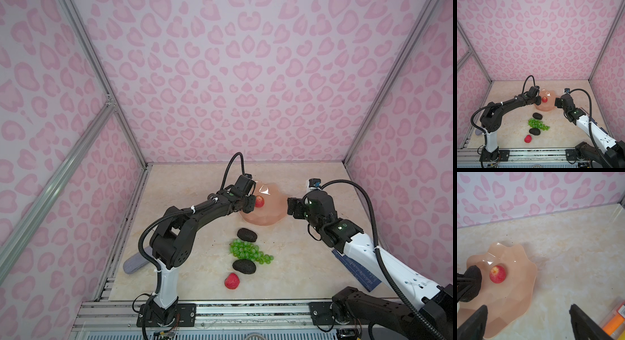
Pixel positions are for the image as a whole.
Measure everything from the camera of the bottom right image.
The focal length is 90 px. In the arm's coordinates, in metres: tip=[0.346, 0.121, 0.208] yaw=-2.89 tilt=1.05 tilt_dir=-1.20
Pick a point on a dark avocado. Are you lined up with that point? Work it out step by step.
Dark avocado: pixel (476, 274)
Going straight down, the gripper lands at: (540, 316)
Error right in the picture ~ -0.170 m
Error up in the picture ~ 0.095 m
Picture right, in the arm's axes = (cos(yaw), sin(yaw)) = (cos(-2.89), sin(-2.89)) = (-0.969, -0.249)
Picture up, in the arm's axes = (-sin(yaw), cos(yaw)) = (0.249, -0.969)
Move = error right * picture right + error up * picture up = -0.170 * (-0.969, -0.249) + 0.095 * (0.249, -0.969) = (0.188, -0.050) m
New position = tip + move = (0.346, 0.121) + (0.188, -0.050) = (0.534, 0.071) m
Distance to move = sqrt(0.188**2 + (-0.050)**2) = 0.195 m
Lined up (within 0.02 m)? 0.195 >= 0.02, so no
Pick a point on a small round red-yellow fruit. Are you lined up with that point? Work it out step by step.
Small round red-yellow fruit: pixel (497, 274)
Going straight down, the gripper lands at: (540, 316)
Error right in the picture ~ -0.121 m
Error up in the picture ~ 0.104 m
Picture right, in the arm's axes = (cos(yaw), sin(yaw)) = (cos(-2.89), sin(-2.89)) = (-0.969, -0.249)
Picture up, in the arm's axes = (-sin(yaw), cos(yaw)) = (0.249, -0.969)
Move = error right * picture right + error up * picture up = -0.121 * (-0.969, -0.249) + 0.104 * (0.249, -0.969) = (0.143, -0.071) m
New position = tip + move = (0.346, 0.121) + (0.143, -0.071) = (0.489, 0.050) m
Distance to move = sqrt(0.143**2 + (-0.071)**2) = 0.160 m
Lined up (within 0.02 m)? 0.160 >= 0.02, so no
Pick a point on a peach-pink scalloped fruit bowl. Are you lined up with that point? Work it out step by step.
Peach-pink scalloped fruit bowl: pixel (517, 288)
Going straight down, the gripper lands at: (540, 316)
Error right in the picture ~ -0.065 m
Error up in the picture ~ 0.070 m
Picture right, in the arm's axes = (cos(yaw), sin(yaw)) = (cos(-2.89), sin(-2.89)) = (-0.969, -0.249)
Picture up, in the arm's axes = (-sin(yaw), cos(yaw)) = (0.249, -0.969)
Move = error right * picture right + error up * picture up = -0.065 * (-0.969, -0.249) + 0.070 * (0.249, -0.969) = (0.080, -0.052) m
New position = tip + move = (0.346, 0.121) + (0.080, -0.052) = (0.426, 0.069) m
Distance to move = sqrt(0.080**2 + (-0.052)**2) = 0.095 m
Lined up (within 0.02 m)? 0.095 >= 0.02, so no
